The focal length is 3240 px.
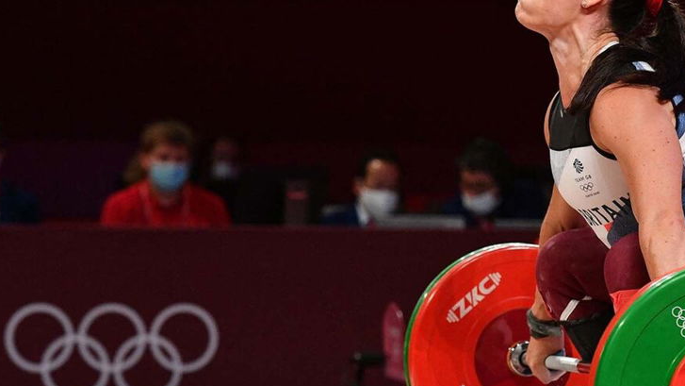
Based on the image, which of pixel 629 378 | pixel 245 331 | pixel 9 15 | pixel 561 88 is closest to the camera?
pixel 629 378

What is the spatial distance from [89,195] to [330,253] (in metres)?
7.67

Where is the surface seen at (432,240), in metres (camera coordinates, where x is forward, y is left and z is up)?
(12.00, -0.34, -0.17)

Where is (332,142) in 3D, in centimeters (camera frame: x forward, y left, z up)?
(1986, 6, 31)

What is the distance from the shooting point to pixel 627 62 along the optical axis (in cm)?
615

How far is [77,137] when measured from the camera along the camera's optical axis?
1949 centimetres

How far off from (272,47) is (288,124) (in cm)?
49

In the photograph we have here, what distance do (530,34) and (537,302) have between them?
13.2 m

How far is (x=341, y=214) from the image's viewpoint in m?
14.1

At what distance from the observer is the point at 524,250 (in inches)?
306

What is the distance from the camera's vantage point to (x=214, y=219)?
45.1ft

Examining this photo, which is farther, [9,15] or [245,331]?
[9,15]

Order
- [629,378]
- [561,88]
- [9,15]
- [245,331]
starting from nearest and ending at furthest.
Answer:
[629,378], [561,88], [245,331], [9,15]

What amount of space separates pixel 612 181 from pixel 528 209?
8050 millimetres

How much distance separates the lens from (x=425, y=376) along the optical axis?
7.60 meters

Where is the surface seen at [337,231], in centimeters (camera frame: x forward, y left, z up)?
(1197, 2, -14)

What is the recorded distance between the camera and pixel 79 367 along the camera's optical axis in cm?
1157

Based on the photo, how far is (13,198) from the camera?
46.5ft

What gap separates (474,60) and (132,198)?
6755 mm

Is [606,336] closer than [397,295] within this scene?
Yes

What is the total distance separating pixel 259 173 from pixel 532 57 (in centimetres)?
534

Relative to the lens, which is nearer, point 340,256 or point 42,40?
point 340,256

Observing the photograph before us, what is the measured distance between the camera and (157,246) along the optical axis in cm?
1177
